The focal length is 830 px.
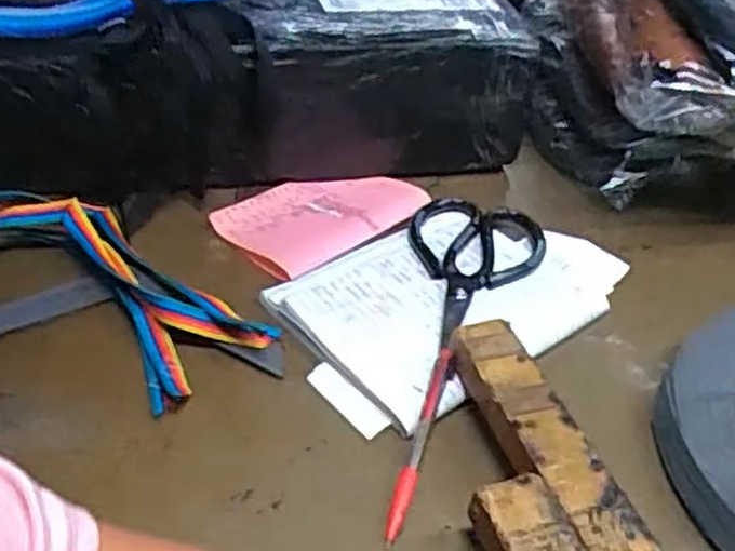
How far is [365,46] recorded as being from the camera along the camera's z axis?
629 millimetres

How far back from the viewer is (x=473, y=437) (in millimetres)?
511

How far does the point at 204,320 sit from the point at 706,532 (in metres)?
0.323

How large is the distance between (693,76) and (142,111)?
40.6cm

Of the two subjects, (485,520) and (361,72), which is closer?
(485,520)

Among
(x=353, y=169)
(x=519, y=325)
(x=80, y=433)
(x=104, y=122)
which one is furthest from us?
(x=353, y=169)

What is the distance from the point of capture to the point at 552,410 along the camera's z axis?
47.2 cm

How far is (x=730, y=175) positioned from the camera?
790mm

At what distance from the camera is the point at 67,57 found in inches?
23.19

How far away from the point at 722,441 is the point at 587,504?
0.110 meters

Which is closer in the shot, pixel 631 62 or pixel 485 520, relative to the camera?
pixel 485 520

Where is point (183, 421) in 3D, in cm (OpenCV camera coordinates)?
(-11.3, 9.0, 49.8)

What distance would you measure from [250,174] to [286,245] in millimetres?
79

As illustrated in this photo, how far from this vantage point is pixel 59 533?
0.948 feet

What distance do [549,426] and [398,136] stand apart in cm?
32.1

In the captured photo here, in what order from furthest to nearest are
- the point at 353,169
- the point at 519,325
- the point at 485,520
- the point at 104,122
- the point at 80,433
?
the point at 353,169 → the point at 104,122 → the point at 519,325 → the point at 80,433 → the point at 485,520

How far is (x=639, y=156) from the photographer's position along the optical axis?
2.183 ft

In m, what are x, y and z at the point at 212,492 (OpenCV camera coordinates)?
(-0.090, 0.126, 0.470)

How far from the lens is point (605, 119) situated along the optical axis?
2.284ft

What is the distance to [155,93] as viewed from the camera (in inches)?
24.12

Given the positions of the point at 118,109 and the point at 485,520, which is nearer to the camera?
the point at 485,520

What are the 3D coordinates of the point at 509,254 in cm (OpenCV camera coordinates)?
(10.7, -1.6, 63.6)

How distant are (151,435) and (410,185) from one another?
1.073 feet
